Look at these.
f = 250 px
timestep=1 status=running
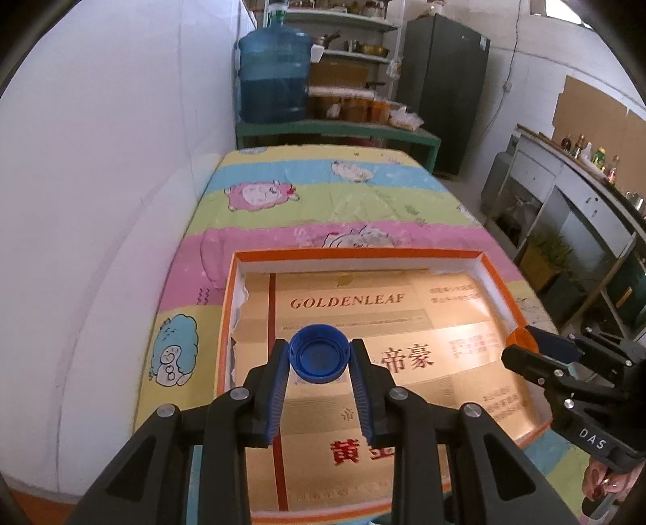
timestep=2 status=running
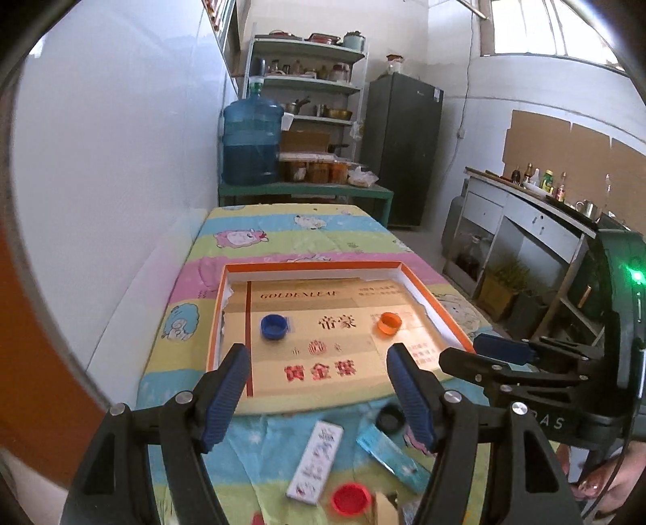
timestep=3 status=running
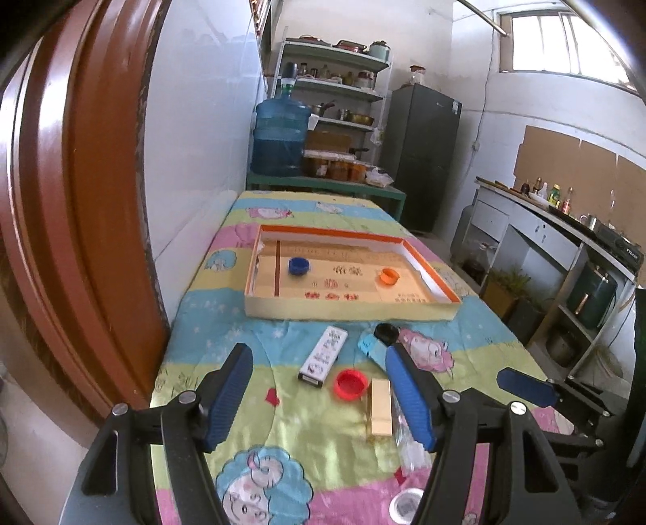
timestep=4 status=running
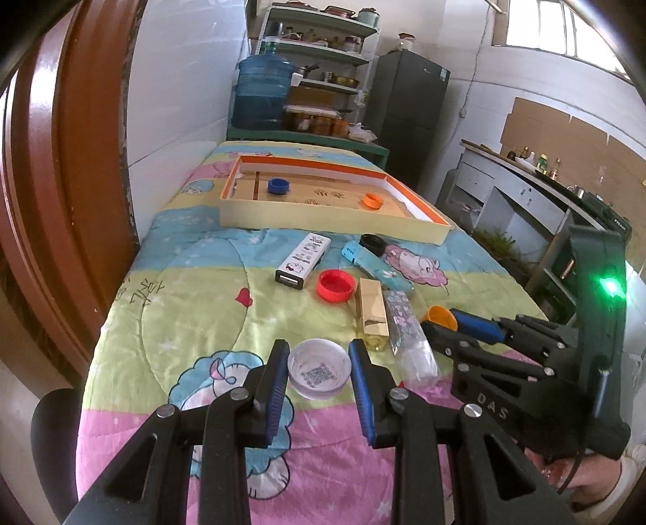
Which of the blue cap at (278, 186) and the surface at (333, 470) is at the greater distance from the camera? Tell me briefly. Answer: The blue cap at (278, 186) is deeper.
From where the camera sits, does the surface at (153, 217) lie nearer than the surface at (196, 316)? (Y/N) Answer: N
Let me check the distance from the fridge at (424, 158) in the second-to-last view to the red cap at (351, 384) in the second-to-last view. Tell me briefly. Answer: Just about 229.4 centimeters.
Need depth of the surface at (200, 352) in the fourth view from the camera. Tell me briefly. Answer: Approximately 13.6 centimeters.
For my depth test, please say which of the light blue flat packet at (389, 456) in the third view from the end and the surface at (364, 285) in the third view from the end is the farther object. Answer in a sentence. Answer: The surface at (364, 285) in the third view from the end is further away.
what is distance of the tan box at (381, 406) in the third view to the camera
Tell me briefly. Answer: 19.0 centimeters from the camera.
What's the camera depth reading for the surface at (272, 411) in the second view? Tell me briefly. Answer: That's 19.9 centimeters.
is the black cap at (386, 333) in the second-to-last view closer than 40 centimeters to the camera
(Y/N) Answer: Y
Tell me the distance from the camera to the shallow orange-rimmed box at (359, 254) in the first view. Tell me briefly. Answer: Its depth is about 25.4 centimeters.
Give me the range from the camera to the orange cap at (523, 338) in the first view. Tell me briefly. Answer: About 13.6 centimeters.
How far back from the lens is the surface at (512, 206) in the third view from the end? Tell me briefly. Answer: The depth is 96.8 centimeters.
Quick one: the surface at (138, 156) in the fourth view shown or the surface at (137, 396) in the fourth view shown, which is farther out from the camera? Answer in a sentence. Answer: The surface at (138, 156) in the fourth view shown is the farther one.
